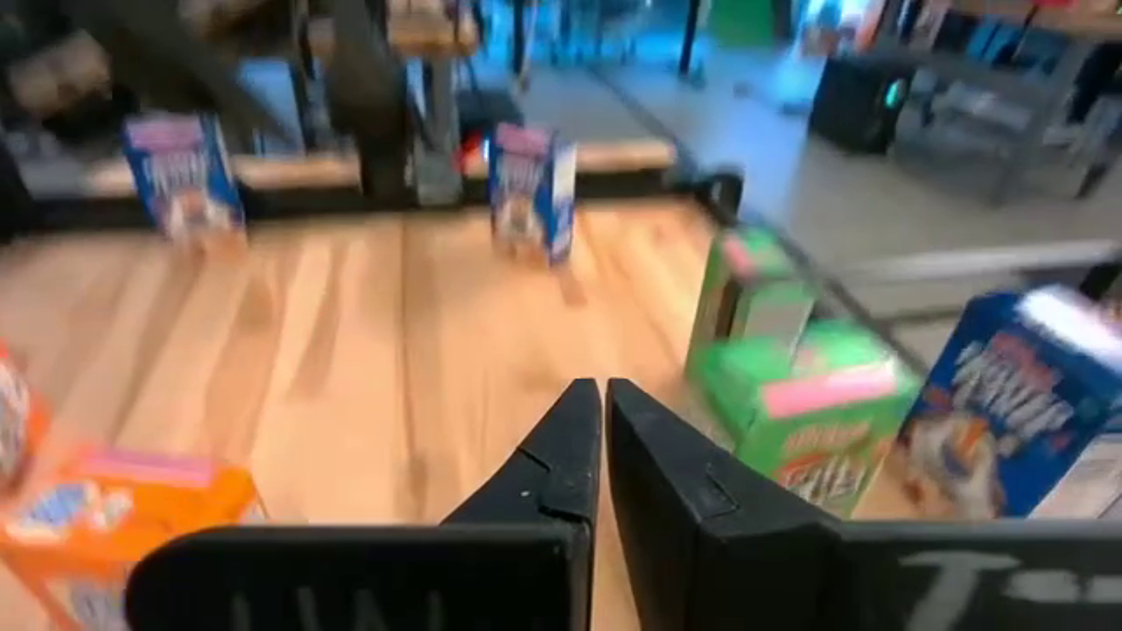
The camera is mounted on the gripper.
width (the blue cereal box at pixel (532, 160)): 7.9 centimeters
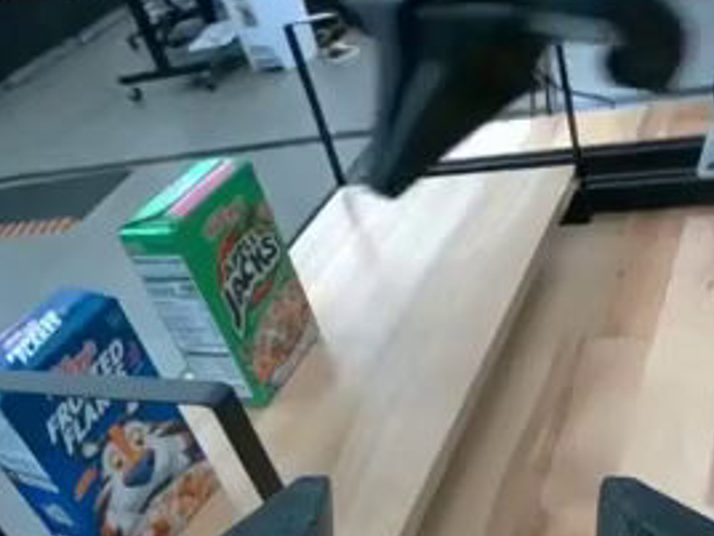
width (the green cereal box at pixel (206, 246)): 8.1 centimeters
